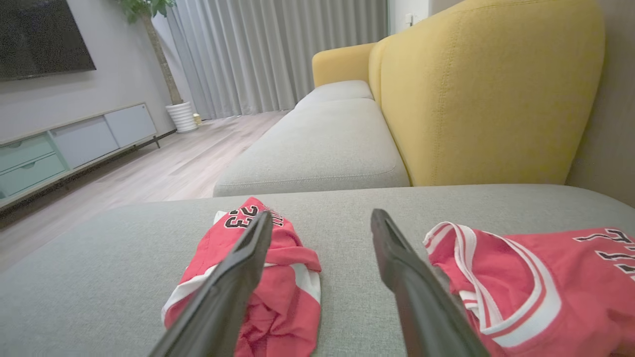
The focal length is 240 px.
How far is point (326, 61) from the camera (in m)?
2.614
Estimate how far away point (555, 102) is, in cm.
43.0
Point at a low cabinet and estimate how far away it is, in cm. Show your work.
Location: (74, 144)
Endpoints: (60, 126), (79, 170)
Apparent size = sqrt((79 - 60)^2 + (170 - 126)^2) = 48 px
Physical size: about 35.5 cm
Distance = focal length * physical size / apparent size = 240 * 35.5 / 48 = 177.5 cm
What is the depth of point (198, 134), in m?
3.115
